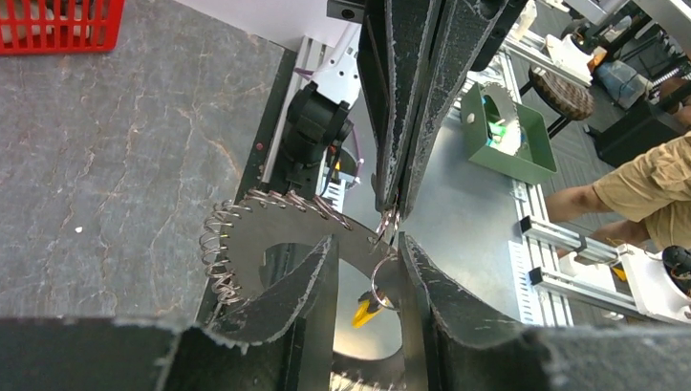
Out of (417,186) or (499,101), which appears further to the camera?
(499,101)

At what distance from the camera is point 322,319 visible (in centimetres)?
9.7

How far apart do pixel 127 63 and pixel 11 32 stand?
134 millimetres

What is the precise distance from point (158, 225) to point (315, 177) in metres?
0.232

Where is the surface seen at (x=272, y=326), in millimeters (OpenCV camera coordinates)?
(-12, 22, 71)

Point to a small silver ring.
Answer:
(381, 282)

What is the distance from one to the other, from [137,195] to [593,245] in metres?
0.836

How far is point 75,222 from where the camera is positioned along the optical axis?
1.589ft

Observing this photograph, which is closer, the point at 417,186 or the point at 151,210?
the point at 417,186

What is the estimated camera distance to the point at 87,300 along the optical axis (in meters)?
0.448

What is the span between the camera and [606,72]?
351.5cm

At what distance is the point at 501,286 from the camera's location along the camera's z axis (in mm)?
697

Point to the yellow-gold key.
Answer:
[366,310]

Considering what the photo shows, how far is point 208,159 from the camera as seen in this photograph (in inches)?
23.62

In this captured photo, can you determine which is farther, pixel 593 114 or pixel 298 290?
pixel 593 114

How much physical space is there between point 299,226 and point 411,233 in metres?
0.524

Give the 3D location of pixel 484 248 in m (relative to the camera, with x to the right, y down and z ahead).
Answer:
(0.250, 0.094, 0.729)

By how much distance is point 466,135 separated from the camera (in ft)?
2.848

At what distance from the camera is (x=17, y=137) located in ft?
1.668
